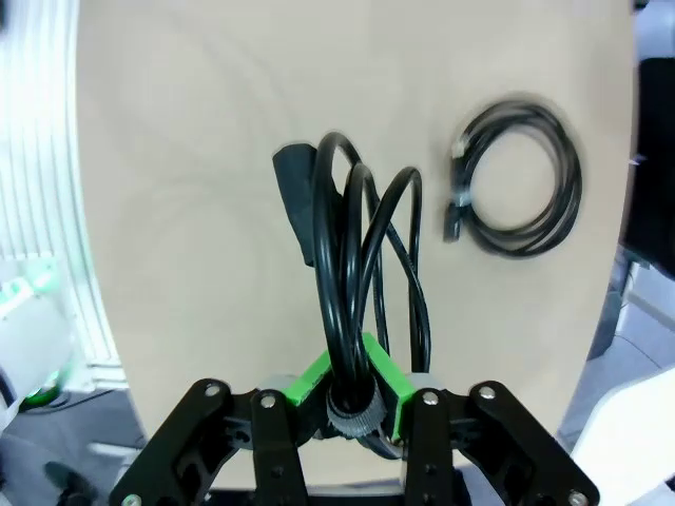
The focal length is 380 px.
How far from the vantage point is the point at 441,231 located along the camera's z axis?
1.158 feet

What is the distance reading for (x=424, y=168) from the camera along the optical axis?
0.329 meters

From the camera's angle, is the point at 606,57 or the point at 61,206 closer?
the point at 606,57

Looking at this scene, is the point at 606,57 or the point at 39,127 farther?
the point at 39,127

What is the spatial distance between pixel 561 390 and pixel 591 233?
237 mm

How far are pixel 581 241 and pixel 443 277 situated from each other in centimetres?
18.0

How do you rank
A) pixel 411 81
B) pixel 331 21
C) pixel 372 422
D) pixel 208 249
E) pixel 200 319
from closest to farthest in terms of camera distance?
pixel 372 422 < pixel 331 21 < pixel 411 81 < pixel 208 249 < pixel 200 319

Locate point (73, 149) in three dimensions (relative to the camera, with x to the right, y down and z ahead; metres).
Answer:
(-0.362, -0.157, 0.407)

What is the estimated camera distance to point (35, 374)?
0.406m

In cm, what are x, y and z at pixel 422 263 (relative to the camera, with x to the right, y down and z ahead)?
(8.0, -0.2, 36.2)

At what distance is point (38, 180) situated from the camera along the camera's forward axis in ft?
1.350

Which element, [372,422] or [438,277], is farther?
[438,277]

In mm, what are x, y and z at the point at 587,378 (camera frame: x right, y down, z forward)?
(1328, 613, 1665)

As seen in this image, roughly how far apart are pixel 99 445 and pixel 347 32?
6.906 feet

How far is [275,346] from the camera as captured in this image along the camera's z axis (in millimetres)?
377

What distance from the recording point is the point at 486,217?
35.5 cm

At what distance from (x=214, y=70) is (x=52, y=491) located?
257.6cm

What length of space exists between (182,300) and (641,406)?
2.730ft

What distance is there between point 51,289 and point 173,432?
0.536 meters

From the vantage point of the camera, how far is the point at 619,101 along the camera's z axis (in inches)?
12.59

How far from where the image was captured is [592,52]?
0.298 metres

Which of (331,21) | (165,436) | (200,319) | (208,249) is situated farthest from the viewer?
(200,319)

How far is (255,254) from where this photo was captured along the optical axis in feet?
1.116
